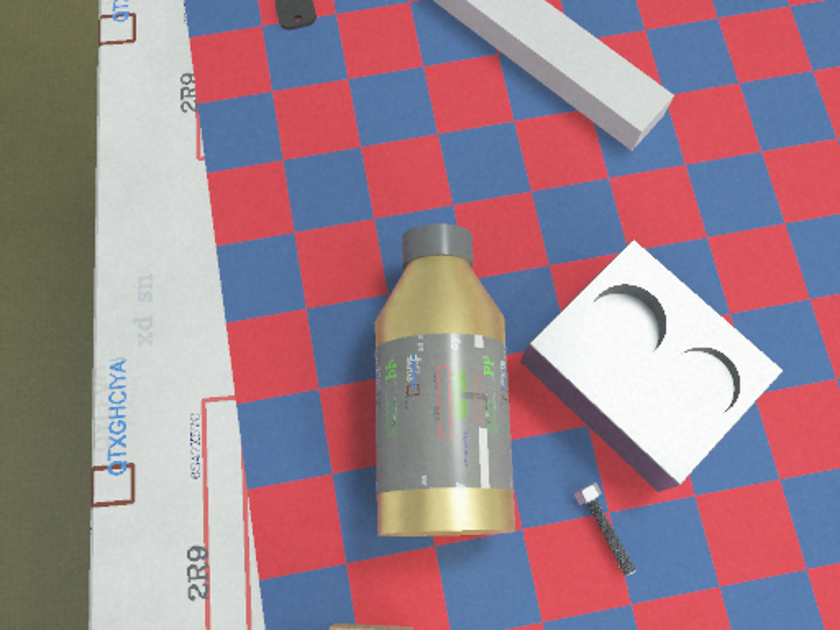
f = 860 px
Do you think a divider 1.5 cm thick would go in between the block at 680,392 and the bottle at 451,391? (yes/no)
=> No
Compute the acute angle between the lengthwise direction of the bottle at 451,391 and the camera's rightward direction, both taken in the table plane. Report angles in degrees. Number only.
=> 89
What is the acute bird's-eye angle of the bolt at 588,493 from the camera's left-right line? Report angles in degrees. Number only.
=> 64
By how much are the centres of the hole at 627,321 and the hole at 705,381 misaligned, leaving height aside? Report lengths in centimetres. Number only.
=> 3.8
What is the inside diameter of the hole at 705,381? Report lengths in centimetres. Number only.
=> 2.9
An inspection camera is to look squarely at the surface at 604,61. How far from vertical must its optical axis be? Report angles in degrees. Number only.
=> 0
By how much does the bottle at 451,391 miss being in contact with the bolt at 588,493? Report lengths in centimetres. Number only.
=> 3.2
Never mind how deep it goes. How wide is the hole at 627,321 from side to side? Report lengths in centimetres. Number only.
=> 3.2
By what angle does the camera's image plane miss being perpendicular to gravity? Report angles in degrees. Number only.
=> 16
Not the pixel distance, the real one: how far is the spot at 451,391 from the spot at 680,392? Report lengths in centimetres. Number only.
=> 9.9
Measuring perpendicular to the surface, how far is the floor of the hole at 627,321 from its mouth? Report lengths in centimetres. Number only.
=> 1.3
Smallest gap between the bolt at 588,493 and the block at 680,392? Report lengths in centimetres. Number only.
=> 1.6
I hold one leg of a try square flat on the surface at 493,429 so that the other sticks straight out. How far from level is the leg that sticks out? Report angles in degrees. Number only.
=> 45
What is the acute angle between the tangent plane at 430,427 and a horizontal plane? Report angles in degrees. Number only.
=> 12
